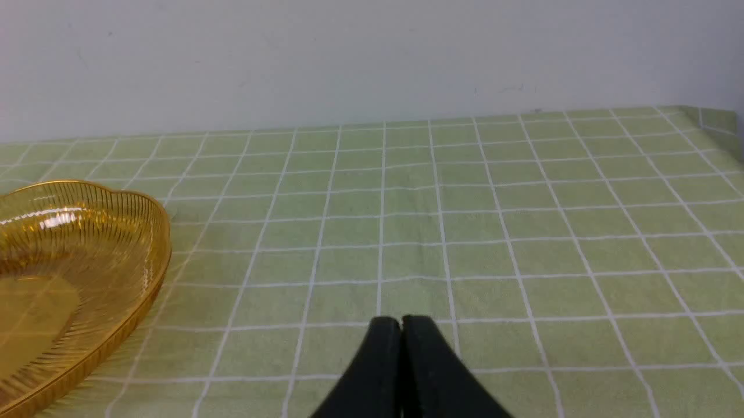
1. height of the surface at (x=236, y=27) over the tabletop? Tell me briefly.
Relative to the tabletop, the height of the surface at (x=236, y=27) is 0.108 m.
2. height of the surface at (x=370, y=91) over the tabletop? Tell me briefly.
The surface at (x=370, y=91) is 0.035 m above the tabletop.
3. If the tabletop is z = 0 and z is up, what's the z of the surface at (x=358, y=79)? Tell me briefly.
Measured up from the tabletop, the surface at (x=358, y=79) is at 0.049 m.
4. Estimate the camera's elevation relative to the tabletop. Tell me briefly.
The lens's height over the tabletop is 0.245 m.
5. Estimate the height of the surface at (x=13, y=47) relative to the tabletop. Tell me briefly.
The surface at (x=13, y=47) is 0.102 m above the tabletop.
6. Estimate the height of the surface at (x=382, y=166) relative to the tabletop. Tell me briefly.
The surface at (x=382, y=166) is 0.000 m above the tabletop.
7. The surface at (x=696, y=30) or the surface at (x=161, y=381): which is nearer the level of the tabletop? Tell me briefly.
Of the surface at (x=696, y=30) and the surface at (x=161, y=381), the surface at (x=161, y=381) is lower.
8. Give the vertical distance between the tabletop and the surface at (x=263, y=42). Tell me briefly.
The surface at (x=263, y=42) is 0.093 m above the tabletop.
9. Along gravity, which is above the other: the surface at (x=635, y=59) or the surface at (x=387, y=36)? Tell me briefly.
Of the surface at (x=635, y=59) and the surface at (x=387, y=36), the surface at (x=387, y=36) is higher.
